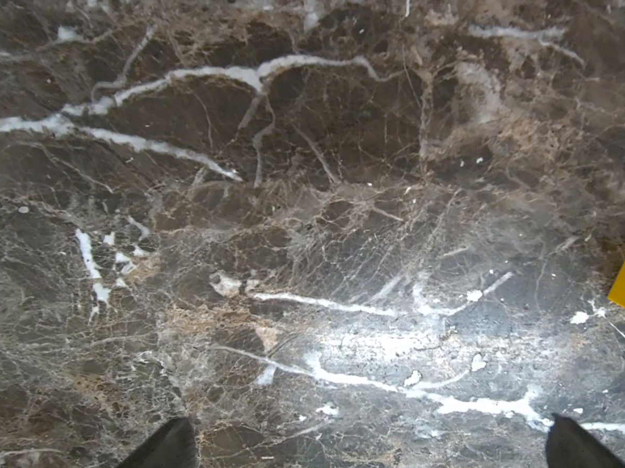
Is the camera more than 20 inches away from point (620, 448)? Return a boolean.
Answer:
false
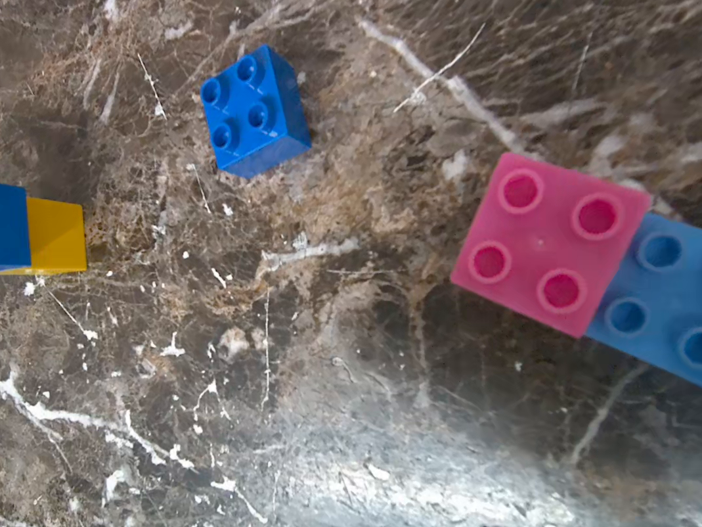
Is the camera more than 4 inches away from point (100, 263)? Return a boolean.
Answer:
true
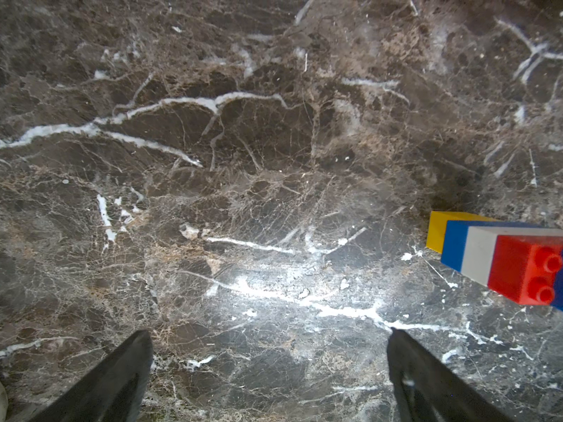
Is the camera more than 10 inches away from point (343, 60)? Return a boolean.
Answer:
false
